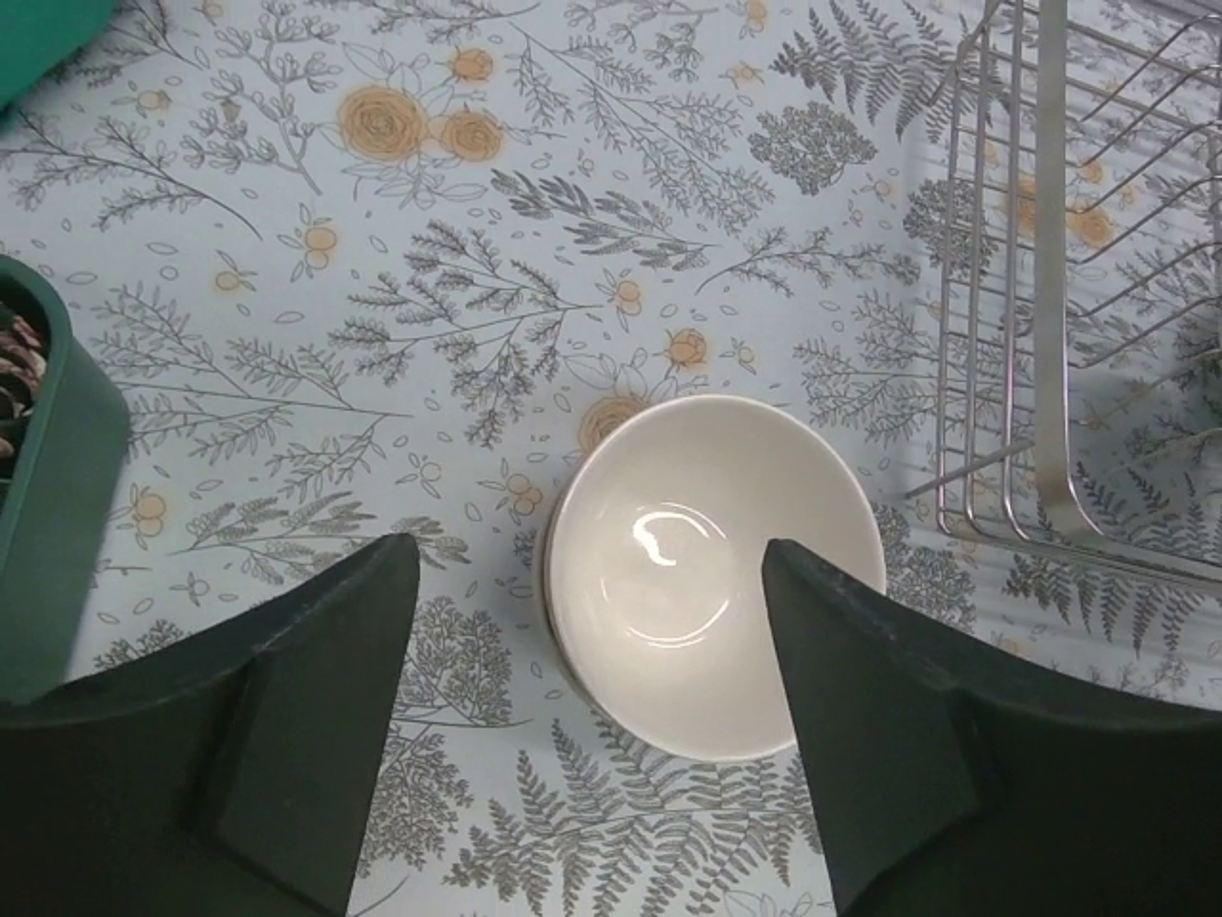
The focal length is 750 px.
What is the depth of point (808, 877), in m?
0.311
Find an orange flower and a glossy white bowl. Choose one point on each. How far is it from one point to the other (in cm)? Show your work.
Orange flower: pixel (384, 125), depth ≈ 34.2 cm
Glossy white bowl: pixel (669, 516), depth ≈ 32.0 cm
Gap in the image plane ≈ 22.0 cm
Depth gap = 34.2 − 32.0 = 2.2 cm
Straight-line distance = √(gap in the image plane² + depth gap²) = √(22.0² + 2.2²) = 22.1 cm
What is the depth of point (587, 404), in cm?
33.5
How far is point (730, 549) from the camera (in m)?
0.319
